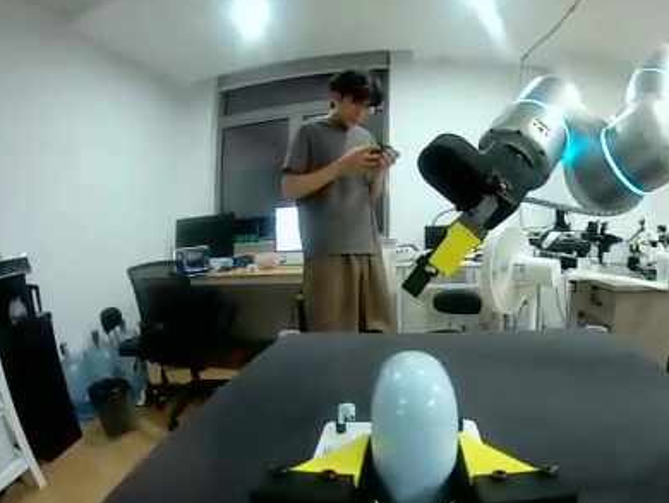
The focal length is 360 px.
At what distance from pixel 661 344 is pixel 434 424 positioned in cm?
174.7

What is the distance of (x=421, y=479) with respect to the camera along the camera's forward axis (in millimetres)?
78

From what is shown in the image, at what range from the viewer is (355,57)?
278.5cm

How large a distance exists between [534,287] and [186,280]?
1.766 metres

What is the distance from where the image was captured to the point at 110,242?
7.168ft

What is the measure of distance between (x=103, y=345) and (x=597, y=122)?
2.414 meters

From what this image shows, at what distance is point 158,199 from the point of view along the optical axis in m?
2.739

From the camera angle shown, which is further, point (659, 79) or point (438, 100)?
point (438, 100)

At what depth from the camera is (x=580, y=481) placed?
19.8 cm

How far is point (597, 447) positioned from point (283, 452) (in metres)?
0.310

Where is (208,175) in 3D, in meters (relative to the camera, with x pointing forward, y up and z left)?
(3.184, 0.715, 1.189)

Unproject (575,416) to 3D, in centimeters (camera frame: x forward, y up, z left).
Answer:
(30.0, -17.8, -25.9)

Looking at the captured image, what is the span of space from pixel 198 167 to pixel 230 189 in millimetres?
391

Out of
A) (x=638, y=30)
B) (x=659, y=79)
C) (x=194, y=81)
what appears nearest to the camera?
(x=659, y=79)

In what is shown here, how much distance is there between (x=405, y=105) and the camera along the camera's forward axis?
2713 mm

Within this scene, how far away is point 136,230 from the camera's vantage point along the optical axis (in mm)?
2472

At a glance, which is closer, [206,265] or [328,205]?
[328,205]

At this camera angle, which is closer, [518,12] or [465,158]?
[465,158]

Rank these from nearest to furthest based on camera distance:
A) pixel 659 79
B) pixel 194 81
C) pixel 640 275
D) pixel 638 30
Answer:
1. pixel 659 79
2. pixel 640 275
3. pixel 638 30
4. pixel 194 81

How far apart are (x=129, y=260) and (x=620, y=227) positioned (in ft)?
12.553

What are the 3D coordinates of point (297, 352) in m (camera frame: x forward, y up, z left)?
(0.627, -0.177, 0.070)

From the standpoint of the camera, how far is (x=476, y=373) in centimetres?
46.3

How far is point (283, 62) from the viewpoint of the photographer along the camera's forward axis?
2852mm
